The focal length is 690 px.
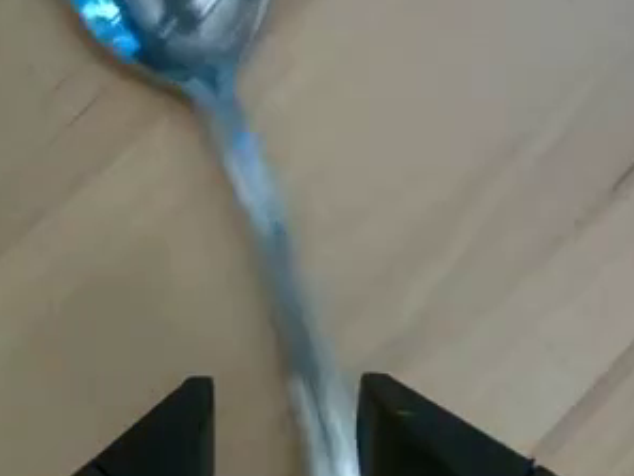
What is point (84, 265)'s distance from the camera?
4.87 inches

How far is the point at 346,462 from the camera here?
136 millimetres

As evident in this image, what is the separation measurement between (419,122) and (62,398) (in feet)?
0.301

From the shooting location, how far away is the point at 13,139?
12.1 cm

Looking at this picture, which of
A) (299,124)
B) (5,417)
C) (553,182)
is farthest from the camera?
(553,182)

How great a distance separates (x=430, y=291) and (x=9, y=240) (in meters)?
0.085

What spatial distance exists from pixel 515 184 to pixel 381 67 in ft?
0.128

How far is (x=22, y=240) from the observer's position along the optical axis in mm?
120

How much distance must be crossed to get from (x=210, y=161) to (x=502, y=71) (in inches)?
2.73

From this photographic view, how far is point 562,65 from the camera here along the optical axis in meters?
0.167

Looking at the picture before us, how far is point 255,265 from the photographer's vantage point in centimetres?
13.6

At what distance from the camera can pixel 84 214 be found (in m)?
0.125

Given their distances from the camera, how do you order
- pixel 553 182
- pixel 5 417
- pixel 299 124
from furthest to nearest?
pixel 553 182, pixel 299 124, pixel 5 417

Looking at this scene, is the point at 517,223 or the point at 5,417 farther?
the point at 517,223

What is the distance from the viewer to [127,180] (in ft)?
0.421

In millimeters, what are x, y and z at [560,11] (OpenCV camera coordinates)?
(53, -50, 168)

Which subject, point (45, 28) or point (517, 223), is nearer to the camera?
point (45, 28)

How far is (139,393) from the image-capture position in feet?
0.409

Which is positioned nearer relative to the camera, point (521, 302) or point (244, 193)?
point (244, 193)

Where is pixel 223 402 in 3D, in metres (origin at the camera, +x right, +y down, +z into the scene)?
(-0.018, 0.032, 0.130)

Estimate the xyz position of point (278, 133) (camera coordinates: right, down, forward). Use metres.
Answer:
(-0.008, -0.021, 0.141)
